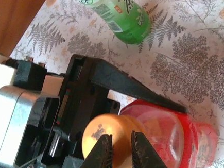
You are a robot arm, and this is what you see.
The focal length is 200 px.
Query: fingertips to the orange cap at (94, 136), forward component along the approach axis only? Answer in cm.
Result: 0.5 centimeters
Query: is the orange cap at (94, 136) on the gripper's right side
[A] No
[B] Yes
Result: A
